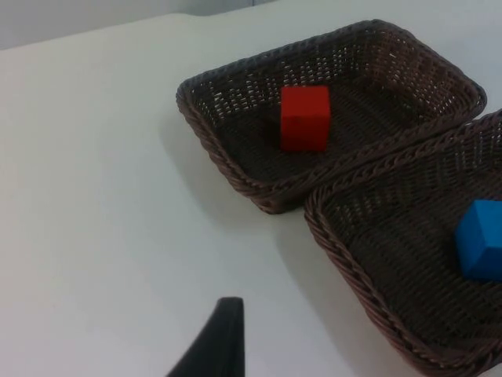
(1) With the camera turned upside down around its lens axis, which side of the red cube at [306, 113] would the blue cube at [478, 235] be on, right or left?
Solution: left
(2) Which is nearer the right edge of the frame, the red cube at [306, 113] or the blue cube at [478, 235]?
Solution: the blue cube
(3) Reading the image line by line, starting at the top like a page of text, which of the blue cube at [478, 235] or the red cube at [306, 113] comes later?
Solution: the blue cube
